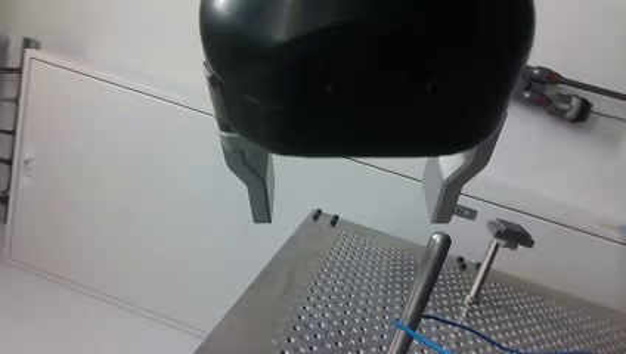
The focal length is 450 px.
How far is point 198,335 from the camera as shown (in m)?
1.418

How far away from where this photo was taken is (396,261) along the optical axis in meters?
0.639

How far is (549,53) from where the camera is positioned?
127.6cm

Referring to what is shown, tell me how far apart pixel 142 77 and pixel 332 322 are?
1244 millimetres

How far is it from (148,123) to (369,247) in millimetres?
881

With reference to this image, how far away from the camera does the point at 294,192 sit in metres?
1.235

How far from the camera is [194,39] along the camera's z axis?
1.469 m

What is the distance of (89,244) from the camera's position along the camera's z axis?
142.4 centimetres

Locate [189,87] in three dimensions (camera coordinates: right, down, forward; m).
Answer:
(-0.428, -0.345, 1.499)

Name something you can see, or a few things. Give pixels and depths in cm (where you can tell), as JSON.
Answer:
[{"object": "upright post", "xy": [424, 285], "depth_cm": 25.4}, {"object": "cable", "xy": [424, 338]}]

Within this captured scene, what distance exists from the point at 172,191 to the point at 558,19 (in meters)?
1.201

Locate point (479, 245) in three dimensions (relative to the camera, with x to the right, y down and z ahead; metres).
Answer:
(0.418, 0.142, 1.167)

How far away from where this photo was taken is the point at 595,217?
125.0cm

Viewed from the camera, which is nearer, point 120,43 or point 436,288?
point 436,288

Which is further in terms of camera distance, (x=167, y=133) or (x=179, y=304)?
(x=179, y=304)

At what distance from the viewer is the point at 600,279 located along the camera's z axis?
112.3 cm

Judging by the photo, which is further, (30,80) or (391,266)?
(30,80)

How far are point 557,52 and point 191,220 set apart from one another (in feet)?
3.798
